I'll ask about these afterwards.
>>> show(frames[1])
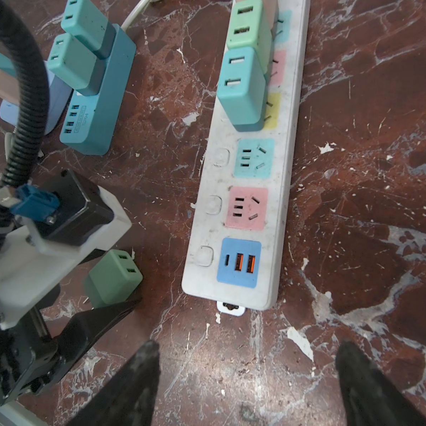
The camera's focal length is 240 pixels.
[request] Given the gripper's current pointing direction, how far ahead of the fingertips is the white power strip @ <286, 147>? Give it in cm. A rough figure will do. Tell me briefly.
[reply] 14 centimeters along the approach axis.
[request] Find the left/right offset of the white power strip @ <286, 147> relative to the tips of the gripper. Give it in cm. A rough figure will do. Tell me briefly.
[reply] Around 4 centimeters to the right.
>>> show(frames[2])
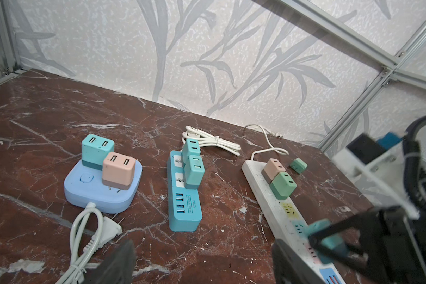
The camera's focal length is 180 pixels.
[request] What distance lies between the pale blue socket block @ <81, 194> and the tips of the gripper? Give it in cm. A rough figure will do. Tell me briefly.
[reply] About 23 centimeters.
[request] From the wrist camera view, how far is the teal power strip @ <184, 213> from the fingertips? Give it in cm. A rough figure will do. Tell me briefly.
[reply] The fingertips are 20 centimeters from the teal power strip @ <184, 213>.
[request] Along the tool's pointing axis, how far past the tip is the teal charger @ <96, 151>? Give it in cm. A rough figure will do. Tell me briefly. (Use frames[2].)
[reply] 18 centimeters or so.
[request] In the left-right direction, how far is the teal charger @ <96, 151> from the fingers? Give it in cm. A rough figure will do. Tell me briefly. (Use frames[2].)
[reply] Around 16 centimeters to the left.
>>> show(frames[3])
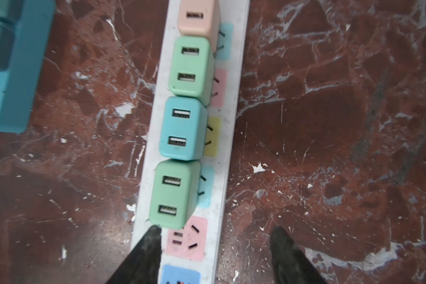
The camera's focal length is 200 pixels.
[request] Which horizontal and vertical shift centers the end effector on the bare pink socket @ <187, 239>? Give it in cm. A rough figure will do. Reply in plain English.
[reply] 2 centimeters to the left and 8 centimeters down in the end effector's frame.
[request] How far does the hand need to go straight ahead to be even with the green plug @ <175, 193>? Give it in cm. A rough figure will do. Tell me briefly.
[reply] Approximately 4 centimeters.
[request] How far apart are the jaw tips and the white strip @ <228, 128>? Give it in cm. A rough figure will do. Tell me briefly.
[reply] That's about 10 centimeters.
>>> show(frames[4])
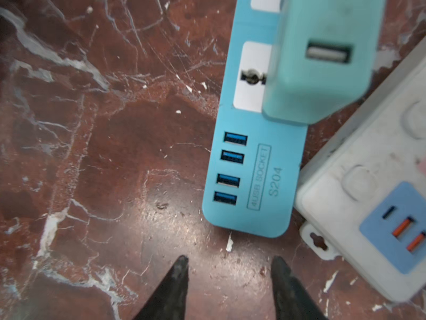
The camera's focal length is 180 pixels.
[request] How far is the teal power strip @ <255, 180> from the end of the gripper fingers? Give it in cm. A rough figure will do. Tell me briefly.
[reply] Looks like 4 centimeters.
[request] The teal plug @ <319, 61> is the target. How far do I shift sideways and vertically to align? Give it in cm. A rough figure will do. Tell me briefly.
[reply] Roughly 3 centimeters to the right and 9 centimeters up.
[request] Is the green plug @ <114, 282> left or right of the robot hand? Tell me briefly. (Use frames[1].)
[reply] It's left for the green plug @ <114, 282>.
